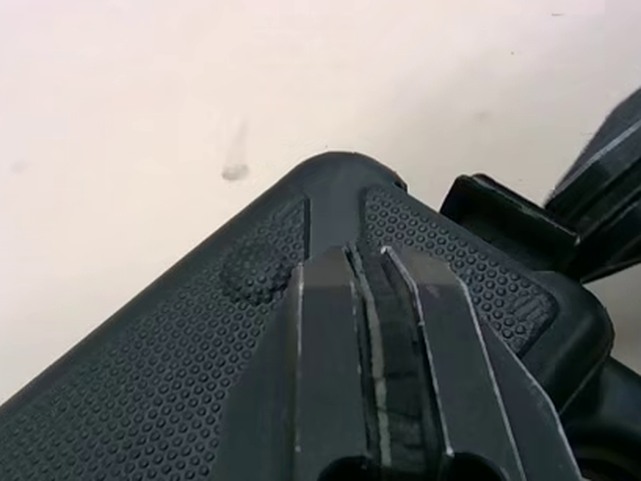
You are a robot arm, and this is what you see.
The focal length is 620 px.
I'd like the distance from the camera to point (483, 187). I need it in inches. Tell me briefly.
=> The depth is 5.3 inches.
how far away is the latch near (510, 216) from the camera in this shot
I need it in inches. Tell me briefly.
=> It's 5.2 inches away.
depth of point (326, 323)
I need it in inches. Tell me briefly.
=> About 2.6 inches from the camera.
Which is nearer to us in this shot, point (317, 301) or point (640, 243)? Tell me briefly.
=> point (317, 301)
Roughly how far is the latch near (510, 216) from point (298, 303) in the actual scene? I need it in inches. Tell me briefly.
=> About 3.0 inches apart.
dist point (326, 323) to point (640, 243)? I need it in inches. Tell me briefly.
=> Approximately 3.7 inches.
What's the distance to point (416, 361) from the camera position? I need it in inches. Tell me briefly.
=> Somewhere near 2.5 inches.
